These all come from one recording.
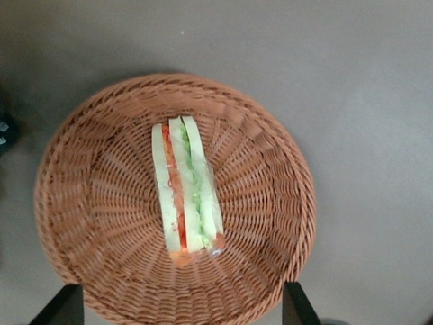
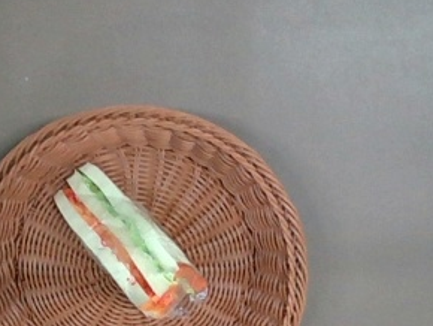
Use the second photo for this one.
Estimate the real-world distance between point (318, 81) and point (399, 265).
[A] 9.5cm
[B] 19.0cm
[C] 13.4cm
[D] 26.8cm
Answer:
B
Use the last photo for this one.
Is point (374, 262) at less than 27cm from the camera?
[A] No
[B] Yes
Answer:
A
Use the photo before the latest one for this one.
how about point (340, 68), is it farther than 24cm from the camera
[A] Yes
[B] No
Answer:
A
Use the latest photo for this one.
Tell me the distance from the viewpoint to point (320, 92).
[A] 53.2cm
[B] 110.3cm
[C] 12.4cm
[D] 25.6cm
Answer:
A
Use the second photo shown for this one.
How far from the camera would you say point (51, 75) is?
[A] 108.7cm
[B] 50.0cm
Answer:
B
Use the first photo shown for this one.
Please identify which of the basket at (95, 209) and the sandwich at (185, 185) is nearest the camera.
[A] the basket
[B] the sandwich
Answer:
B
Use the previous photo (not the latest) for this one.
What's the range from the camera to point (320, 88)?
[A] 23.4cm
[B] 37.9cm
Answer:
B
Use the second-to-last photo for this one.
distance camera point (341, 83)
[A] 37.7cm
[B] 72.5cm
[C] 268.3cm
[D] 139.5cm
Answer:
A
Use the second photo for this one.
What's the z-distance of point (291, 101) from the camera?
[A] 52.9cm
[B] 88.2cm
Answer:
A
